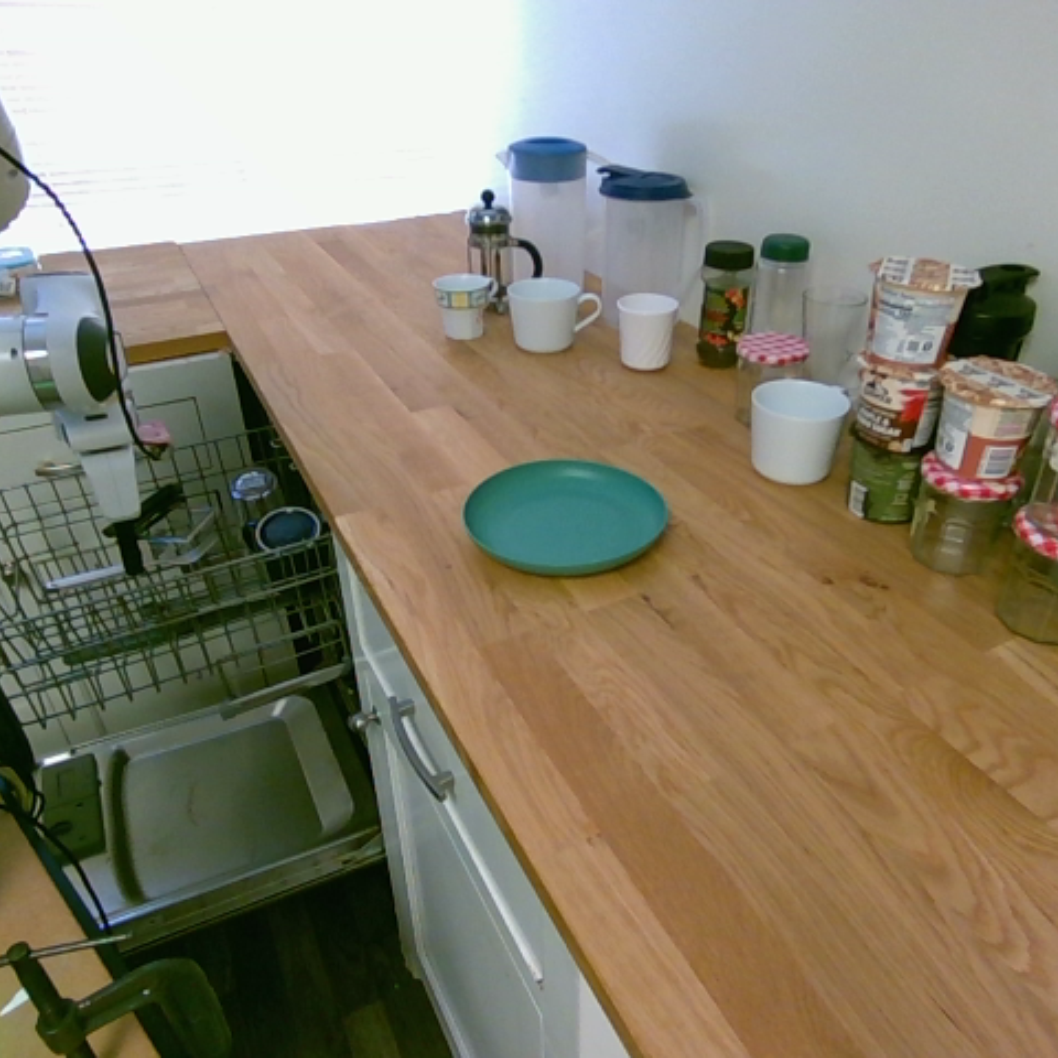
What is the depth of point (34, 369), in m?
0.816
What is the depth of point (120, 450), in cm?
91.8
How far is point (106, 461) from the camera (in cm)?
90.9
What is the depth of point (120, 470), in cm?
91.5
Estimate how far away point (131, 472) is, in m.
0.921
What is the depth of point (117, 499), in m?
0.920
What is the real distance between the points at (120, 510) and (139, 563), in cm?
13.7
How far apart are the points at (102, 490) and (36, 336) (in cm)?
17.3
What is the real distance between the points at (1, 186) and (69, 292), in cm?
23.2
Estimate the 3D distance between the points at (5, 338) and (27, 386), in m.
0.048
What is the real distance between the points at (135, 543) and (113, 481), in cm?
13.5
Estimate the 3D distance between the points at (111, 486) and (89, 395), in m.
0.109
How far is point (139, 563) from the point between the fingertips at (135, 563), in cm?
1.1
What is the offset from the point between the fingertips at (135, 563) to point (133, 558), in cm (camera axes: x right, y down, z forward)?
0.4, -0.6, -1.4
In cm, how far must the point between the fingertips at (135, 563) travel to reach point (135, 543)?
3.5
